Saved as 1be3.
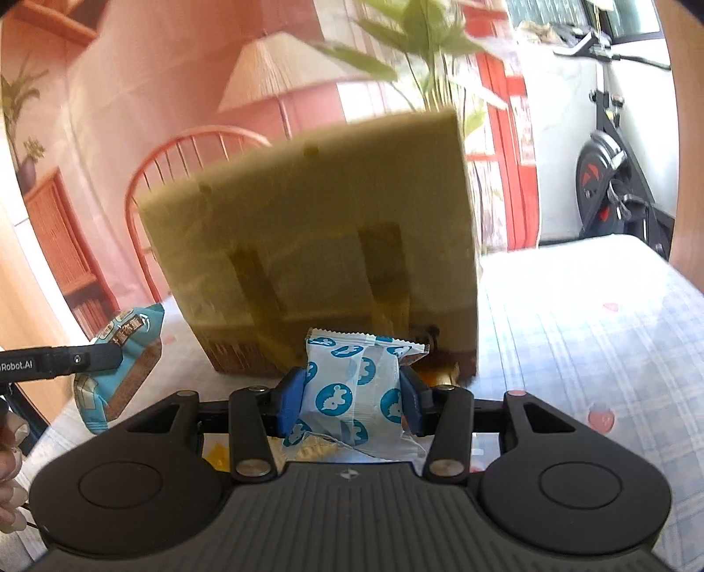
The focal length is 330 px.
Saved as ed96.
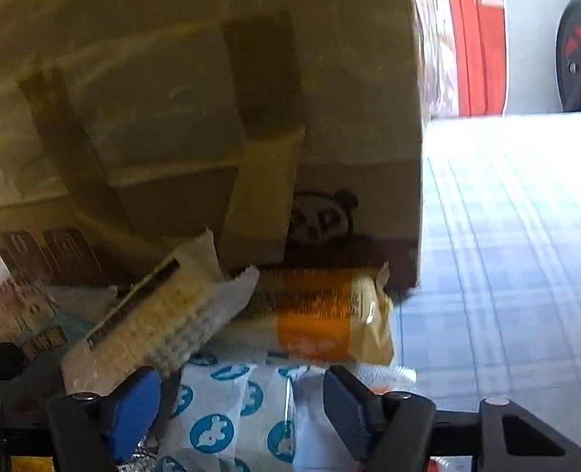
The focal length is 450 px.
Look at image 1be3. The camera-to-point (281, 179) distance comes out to 20.7 cm.
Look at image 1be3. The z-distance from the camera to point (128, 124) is 48.9 cm.
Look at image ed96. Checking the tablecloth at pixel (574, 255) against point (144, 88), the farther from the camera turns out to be the tablecloth at pixel (574, 255).
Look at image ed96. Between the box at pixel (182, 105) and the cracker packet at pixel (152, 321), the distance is 9.6 cm.
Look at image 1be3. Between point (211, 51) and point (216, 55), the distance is 1.4 cm.
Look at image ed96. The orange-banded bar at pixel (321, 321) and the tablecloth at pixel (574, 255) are 16.6 cm apart.
